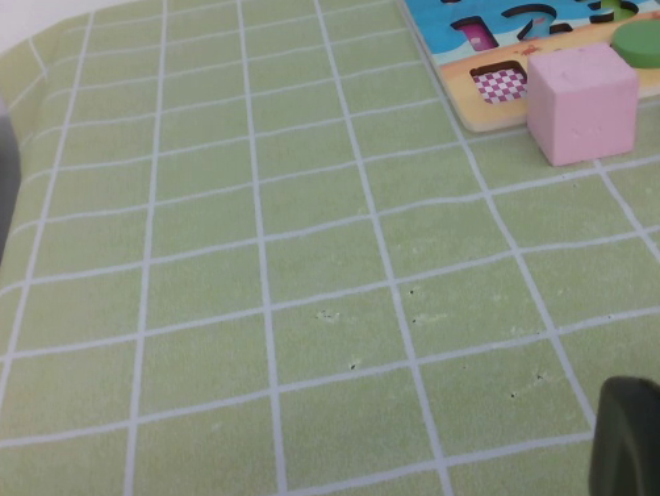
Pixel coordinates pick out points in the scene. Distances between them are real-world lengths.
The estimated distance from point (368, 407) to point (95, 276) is 146 mm.
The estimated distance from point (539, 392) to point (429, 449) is 44 mm.
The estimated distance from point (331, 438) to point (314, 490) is 19 mm.
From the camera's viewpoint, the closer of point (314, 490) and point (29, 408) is point (314, 490).
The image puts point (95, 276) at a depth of 356 mm.
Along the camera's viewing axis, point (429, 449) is 262 mm out.
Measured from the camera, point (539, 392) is 273 mm away.
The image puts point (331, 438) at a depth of 270 mm.
